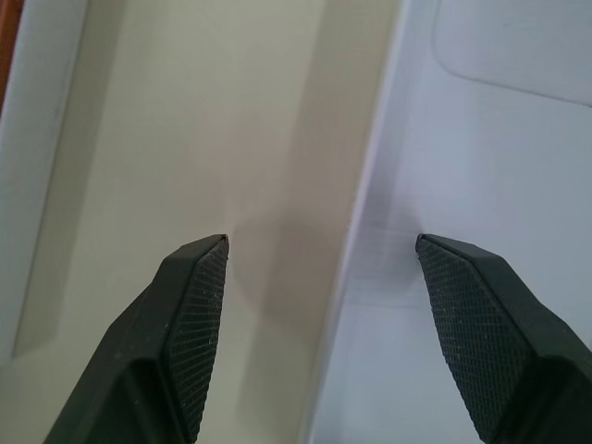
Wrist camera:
What is the Euclidean distance between the spot at pixel (420, 233) and the spot at pixel (275, 22) in mm? Number only.
Answer: 74
The spot at pixel (448, 22) closer than 70 mm to the lens? Yes or no?
Answer: No.
How far apart, point to point, are the spot at pixel (481, 83) and the spot at pixel (277, 234) in mm? Number only.
Answer: 73
